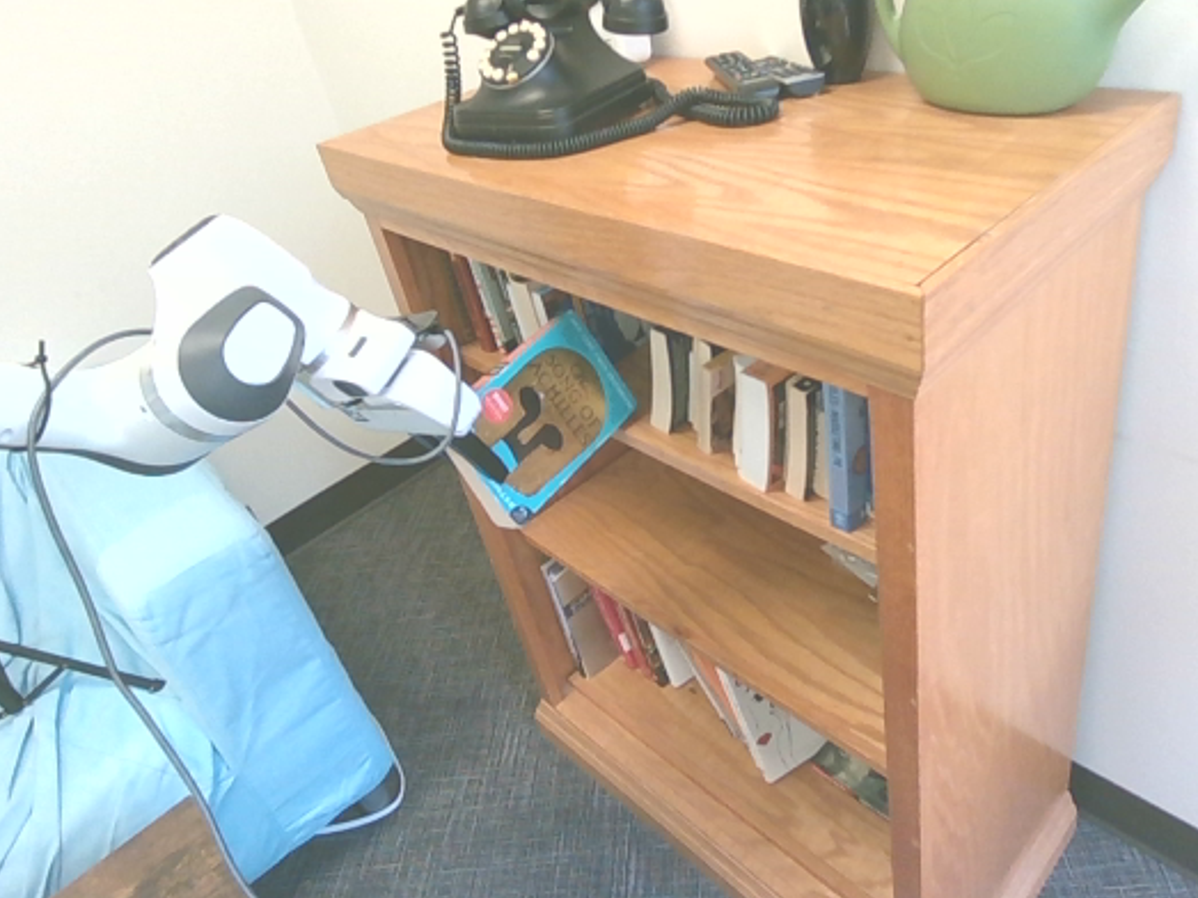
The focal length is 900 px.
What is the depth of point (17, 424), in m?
0.631
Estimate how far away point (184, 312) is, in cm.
66.0
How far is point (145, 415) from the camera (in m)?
0.666
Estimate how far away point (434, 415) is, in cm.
75.0
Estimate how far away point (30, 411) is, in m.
0.641
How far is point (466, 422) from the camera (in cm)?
76.8
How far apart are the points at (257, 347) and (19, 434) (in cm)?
16.7
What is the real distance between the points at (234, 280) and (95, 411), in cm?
14.3
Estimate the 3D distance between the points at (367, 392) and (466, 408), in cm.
8.0
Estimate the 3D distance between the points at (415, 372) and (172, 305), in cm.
18.1
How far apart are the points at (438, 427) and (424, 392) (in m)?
0.046
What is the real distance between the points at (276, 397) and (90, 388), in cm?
14.7
